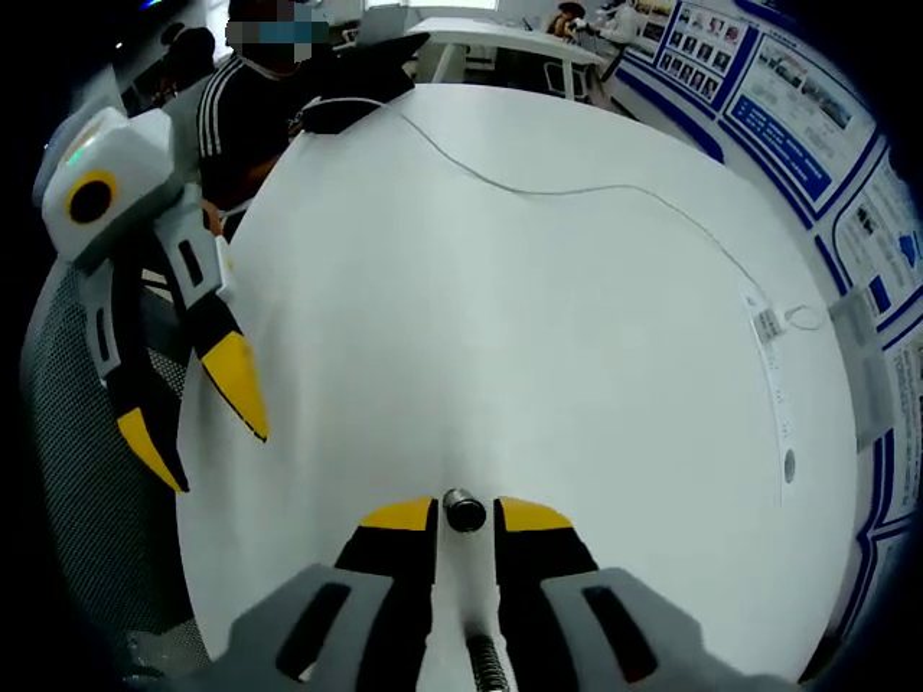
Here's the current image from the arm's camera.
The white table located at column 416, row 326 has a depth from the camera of 199 mm.
